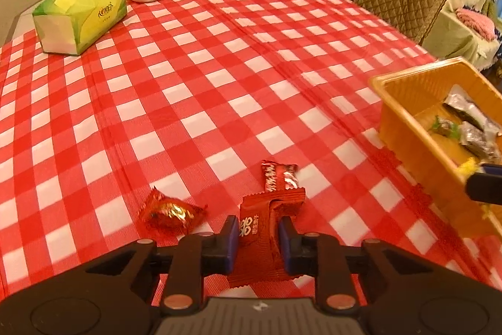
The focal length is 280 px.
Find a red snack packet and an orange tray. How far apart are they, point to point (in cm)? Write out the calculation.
Red snack packet: pixel (280, 176), depth ≈ 23.4 cm
Orange tray: pixel (413, 96), depth ≈ 30.4 cm
Difference across the image ≈ 19.6 cm
Depth difference = 30.4 - 23.4 = 7.0 cm
Straight-line distance = √(difference across the image² + depth difference²) = √(19.6² + 7.0²) = 20.8 cm
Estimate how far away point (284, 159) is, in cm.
26.4
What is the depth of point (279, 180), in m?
0.231
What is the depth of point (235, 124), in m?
0.283
